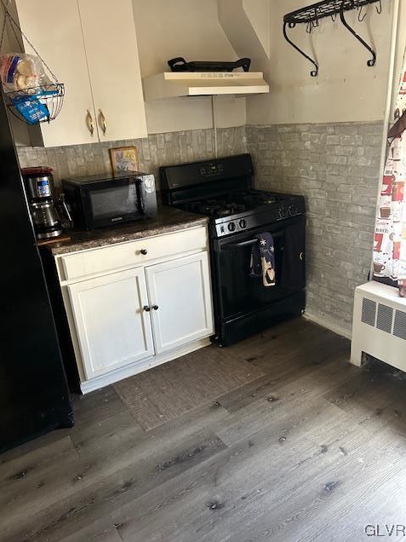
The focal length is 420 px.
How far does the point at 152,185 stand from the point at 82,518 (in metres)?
1.75

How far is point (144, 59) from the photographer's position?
275 cm

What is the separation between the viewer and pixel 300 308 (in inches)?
125

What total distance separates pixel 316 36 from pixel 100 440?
2648 mm

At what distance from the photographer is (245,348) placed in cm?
283

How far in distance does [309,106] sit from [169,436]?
86.4 inches

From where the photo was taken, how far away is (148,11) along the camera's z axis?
8.88ft

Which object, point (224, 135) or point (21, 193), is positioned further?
point (224, 135)

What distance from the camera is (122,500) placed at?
178 cm

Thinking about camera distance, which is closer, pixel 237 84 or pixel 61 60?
pixel 61 60

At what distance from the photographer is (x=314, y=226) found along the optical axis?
2939mm

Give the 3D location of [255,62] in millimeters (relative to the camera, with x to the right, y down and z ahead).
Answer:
(385, -1517, 3037)

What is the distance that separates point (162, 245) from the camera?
8.04 ft

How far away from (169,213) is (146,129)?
0.57 m

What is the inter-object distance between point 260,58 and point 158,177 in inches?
44.1

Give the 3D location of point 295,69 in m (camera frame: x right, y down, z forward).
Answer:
(0.61, -1.33, 2.76)

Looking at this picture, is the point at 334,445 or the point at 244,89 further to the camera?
the point at 244,89

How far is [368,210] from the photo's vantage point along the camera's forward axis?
252 centimetres

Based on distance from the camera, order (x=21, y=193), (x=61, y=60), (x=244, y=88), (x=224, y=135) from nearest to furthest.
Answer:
(x=21, y=193), (x=61, y=60), (x=244, y=88), (x=224, y=135)

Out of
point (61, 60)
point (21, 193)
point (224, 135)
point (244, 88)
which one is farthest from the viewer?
point (224, 135)

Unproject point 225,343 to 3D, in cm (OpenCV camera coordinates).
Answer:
(16, 50, 284)

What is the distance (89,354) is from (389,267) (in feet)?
5.86

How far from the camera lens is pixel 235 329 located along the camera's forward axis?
112 inches
